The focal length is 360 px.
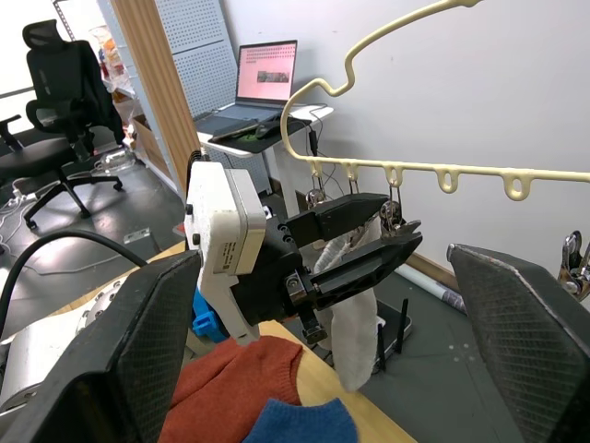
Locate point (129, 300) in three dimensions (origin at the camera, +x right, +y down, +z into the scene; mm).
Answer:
(-33, 16, 71)

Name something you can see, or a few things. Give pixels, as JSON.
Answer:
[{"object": "light grey sock", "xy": [355, 346]}]

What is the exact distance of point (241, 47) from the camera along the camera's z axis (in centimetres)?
134.4

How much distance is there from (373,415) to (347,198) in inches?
9.34

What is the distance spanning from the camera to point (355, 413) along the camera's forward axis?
35.8 cm

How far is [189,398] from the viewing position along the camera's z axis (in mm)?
388

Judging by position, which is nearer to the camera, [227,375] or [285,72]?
[227,375]

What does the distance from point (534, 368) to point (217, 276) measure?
4.74 inches

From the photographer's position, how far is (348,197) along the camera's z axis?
0.241 m

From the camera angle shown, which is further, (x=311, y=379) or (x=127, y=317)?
(x=311, y=379)

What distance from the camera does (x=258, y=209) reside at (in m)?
0.147

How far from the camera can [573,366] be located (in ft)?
0.199

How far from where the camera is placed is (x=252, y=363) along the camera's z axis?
41.5 centimetres

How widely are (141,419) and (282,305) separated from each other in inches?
5.38

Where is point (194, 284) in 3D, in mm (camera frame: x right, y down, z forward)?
(-28, 18, 101)

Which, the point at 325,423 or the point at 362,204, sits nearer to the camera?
the point at 362,204

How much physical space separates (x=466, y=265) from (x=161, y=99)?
1.802 feet

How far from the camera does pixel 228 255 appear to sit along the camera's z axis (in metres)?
0.149
